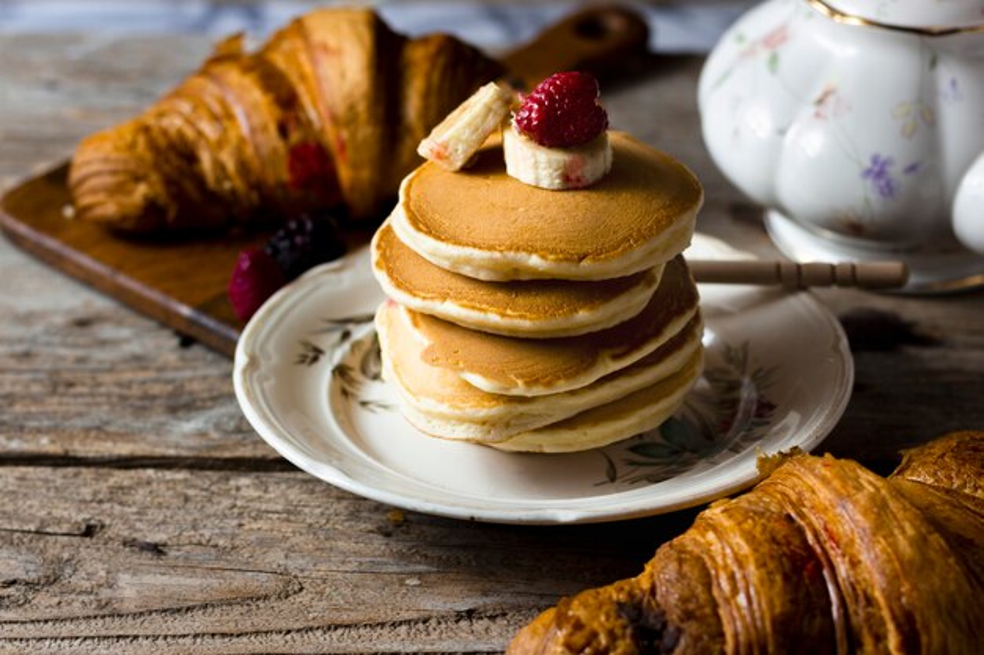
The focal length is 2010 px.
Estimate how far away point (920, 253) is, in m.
0.695
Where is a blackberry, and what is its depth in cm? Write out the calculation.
Position in the image: (305, 244)
Opposite edges: (271, 256), (340, 231)
Apparent span = √((340 − 271)² + (256 − 231)²) = 73 px
True span ≈ 2.5 cm
Depth = focal length × true span / apparent span = 2010 × 2.5 / 73 = 68.8 cm
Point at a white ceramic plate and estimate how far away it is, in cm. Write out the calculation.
Position in the image: (470, 481)
Opposite edges: (239, 401), (843, 410)
Apparent span = √((843 − 239)² + (410 − 401)²) = 604 px
True span ≈ 17.7 cm
Depth = focal length × true span / apparent span = 2010 × 17.7 / 604 = 58.9 cm
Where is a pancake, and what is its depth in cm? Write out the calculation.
Position in the image: (495, 410)
Opposite edges: (398, 388), (700, 347)
Apparent span = √((700 − 398)² + (388 − 347)²) = 305 px
True span ≈ 8.4 cm
Depth = focal length × true span / apparent span = 2010 × 8.4 / 305 = 55.4 cm
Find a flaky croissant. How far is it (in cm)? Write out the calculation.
Position in the image: (280, 126)
Opposite edges: (73, 198), (491, 60)
Apparent span = √((491 − 73)² + (198 − 60)²) = 440 px
True span ≈ 16.2 cm
Depth = focal length × true span / apparent span = 2010 × 16.2 / 440 = 74.0 cm
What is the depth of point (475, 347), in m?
0.552
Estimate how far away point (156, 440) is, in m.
0.610
